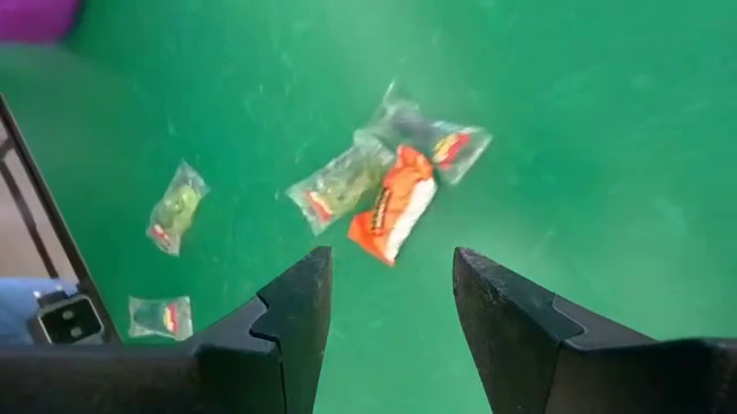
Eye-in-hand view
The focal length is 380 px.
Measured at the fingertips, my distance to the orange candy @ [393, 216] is 12 cm.
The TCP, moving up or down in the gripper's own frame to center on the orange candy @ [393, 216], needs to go 3 cm down.
